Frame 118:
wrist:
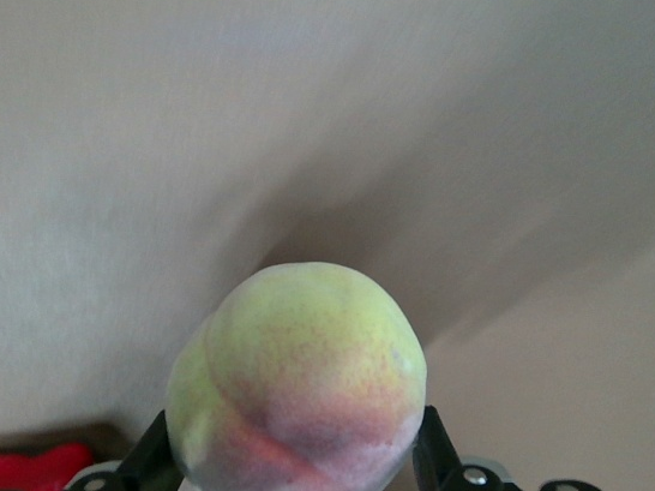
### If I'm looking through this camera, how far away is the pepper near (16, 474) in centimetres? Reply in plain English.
It's roughly 17.9 cm from the lens.

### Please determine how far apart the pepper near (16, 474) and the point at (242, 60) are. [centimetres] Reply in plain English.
roughly 17.9 cm

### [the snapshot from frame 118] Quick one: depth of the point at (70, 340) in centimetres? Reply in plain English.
About 18.2 cm from the camera.

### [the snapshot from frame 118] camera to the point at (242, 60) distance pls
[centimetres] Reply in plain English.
Its depth is about 15.2 cm.

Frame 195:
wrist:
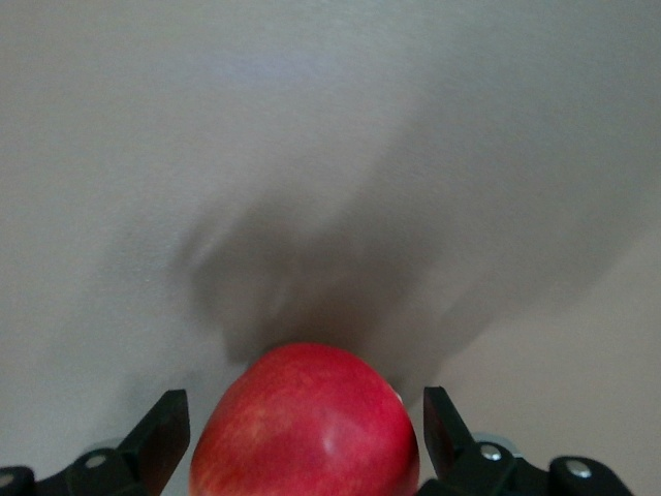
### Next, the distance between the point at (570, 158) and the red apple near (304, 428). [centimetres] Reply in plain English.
Close to 13.5 cm.

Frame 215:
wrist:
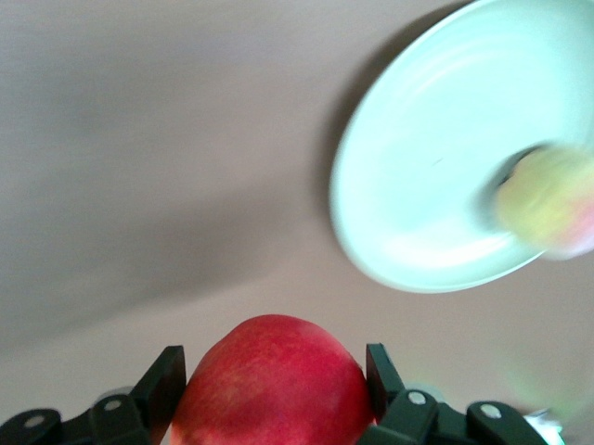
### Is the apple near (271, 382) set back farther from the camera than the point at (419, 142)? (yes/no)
No

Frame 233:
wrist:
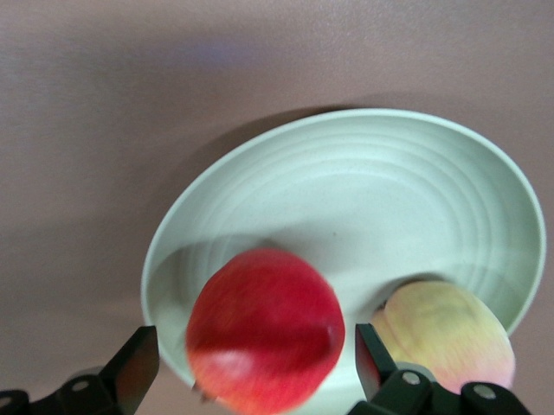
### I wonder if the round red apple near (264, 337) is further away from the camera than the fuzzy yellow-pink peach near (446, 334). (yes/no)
No

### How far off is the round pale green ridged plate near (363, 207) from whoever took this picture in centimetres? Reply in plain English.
Its depth is about 18.5 cm.

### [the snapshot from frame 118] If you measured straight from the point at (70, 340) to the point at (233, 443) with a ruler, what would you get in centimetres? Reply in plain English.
The distance is about 10.0 cm.

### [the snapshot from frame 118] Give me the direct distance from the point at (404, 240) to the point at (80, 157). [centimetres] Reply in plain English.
It's about 11.8 cm.

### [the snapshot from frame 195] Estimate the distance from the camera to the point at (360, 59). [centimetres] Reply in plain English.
13.8 cm, roughly.

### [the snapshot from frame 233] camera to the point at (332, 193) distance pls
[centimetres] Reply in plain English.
Approximately 17.9 cm.

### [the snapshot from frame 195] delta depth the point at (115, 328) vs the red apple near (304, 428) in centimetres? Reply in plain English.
The point at (115, 328) sits 5.3 cm further back.

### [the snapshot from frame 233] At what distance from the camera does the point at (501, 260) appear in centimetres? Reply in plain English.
It's 19.9 cm away.

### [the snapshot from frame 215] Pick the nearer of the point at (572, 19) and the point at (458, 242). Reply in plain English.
It's the point at (572, 19).

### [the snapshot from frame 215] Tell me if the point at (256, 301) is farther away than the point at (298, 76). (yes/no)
Yes

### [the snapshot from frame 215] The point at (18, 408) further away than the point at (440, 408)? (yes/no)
Yes

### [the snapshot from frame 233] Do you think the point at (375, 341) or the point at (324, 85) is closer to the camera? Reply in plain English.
I'd say the point at (375, 341).

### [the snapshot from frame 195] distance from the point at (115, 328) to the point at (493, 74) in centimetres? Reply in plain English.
Close to 17.7 cm.

